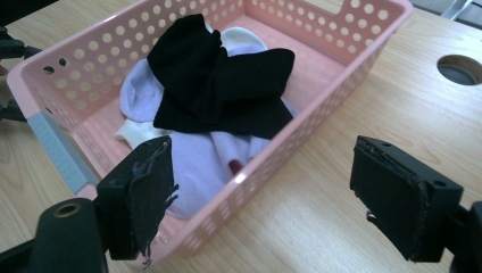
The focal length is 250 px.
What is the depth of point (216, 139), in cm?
22.3
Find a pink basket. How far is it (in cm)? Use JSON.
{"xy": [66, 82], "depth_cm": 23.6}
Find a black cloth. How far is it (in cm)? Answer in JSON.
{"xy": [223, 89], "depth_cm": 23.7}
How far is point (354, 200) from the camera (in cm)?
21.3
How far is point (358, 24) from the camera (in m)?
0.254
